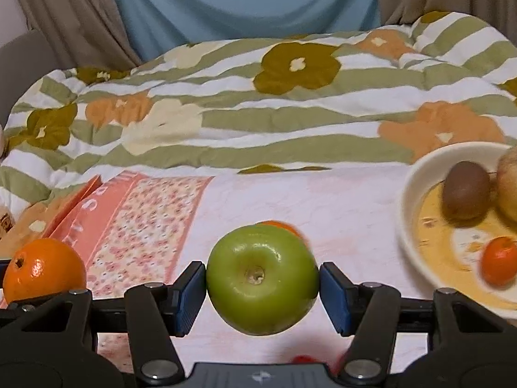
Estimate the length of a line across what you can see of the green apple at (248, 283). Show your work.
True size ≈ 4.4 cm
Opposite edges: (210, 296), (315, 261)
Apparent size = √((315 − 210)² + (296 − 261)²) = 111 px
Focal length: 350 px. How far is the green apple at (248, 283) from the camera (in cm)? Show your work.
Distance = focal length × true size ÷ apparent size = 350 × 4.4 ÷ 111 = 13.9 cm
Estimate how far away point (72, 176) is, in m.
0.884
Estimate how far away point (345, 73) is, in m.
0.834
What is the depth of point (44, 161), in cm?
87.8
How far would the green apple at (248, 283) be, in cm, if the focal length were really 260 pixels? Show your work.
Distance = focal length × true size ÷ apparent size = 260 × 4.4 ÷ 111 = 10.3 cm
